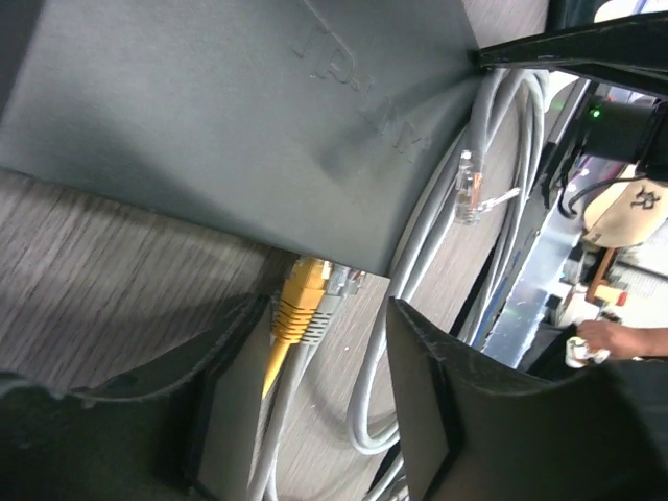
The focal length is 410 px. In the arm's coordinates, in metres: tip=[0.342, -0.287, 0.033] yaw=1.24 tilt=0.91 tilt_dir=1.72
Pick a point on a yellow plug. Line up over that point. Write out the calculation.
Yellow plug: at (297, 307)
Spot straight below the gripper: (325, 302)
Offset right in the image ≈ -0.015 m
Offset up in the image ≈ 0.007 m
Image right, in the arm's axes = (cos(yaw), sin(yaw)) = (cos(1.24), sin(1.24)) = (0.325, 0.946)
Image up, in the arm's axes = (-sin(yaw), cos(yaw)) = (-0.946, 0.325)
Move = offset right * image right + offset up * image up = -0.015 * (0.325, 0.946) + 0.007 * (-0.946, 0.325) = (-0.011, -0.012) m
Goal = tip + move = (0.342, -0.287) + (-0.011, -0.012) = (0.331, -0.299) m
Length of the move = sqrt((-0.011)^2 + (-0.012)^2) = 0.016 m
Lined up before moving (within 0.02 m)? 0.016 < 0.02, so yes
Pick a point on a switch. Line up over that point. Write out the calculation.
Switch: at (210, 116)
Spot straight below the gripper: (325, 302)
Offset right in the image ≈ -0.043 m
Offset up in the image ≈ 0.072 m
Image right, in the arm's axes = (cos(yaw), sin(yaw)) = (cos(1.24), sin(1.24)) = (0.325, 0.946)
Image up, in the arm's axes = (-sin(yaw), cos(yaw)) = (-0.946, 0.325)
Move = offset right * image right + offset up * image up = -0.043 * (0.325, 0.946) + 0.072 * (-0.946, 0.325) = (-0.082, -0.017) m
Goal = tip + move = (0.342, -0.287) + (-0.082, -0.017) = (0.260, -0.304) m
Length of the move = sqrt((-0.082)^2 + (-0.017)^2) = 0.084 m
Lined up before moving (within 0.02 m)? 0.084 >= 0.02, so no
